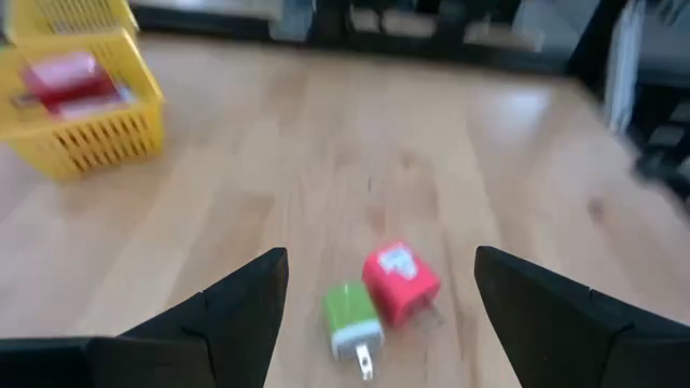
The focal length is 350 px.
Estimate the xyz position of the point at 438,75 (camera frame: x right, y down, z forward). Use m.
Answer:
(0.124, -0.166, 0.476)

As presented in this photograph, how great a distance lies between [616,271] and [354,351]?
21.8 centimetres

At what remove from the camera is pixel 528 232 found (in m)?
0.291

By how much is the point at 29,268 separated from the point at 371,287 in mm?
226

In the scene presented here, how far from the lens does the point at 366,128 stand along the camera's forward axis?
374mm

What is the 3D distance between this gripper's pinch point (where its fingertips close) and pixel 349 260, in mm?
150

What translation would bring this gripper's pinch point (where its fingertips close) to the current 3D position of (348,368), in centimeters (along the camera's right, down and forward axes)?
(-1.0, 8.1, 9.4)

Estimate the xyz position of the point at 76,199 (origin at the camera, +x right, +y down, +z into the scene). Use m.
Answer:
(-0.215, 0.002, 0.273)

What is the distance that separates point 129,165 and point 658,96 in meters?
0.675

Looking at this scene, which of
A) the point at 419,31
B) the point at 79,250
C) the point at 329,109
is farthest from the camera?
the point at 419,31

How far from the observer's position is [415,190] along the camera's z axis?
314 millimetres

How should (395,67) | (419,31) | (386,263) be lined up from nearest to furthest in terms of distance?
(386,263) < (395,67) < (419,31)

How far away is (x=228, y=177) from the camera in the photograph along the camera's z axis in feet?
1.004

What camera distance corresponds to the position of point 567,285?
0.076 metres

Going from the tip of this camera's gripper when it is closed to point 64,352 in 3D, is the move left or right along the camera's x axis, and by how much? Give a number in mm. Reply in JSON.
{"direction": "left", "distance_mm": 39}

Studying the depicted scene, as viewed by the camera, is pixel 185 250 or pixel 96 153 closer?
pixel 185 250

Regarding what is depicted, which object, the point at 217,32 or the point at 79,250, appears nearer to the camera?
the point at 79,250

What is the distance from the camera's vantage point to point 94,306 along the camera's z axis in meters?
0.216

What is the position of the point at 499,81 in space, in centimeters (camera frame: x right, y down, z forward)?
(21.0, -16.1, 48.1)

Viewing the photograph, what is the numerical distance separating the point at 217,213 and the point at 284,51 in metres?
0.305

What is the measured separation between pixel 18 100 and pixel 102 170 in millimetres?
88

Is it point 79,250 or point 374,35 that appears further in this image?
point 374,35

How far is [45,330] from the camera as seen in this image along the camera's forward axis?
7.99 inches

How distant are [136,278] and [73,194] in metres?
0.107

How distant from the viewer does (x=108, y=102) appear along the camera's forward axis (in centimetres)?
29.4

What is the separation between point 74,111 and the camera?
0.279m

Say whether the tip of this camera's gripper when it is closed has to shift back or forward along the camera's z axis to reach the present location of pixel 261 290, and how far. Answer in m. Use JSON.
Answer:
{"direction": "back", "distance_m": 0.027}
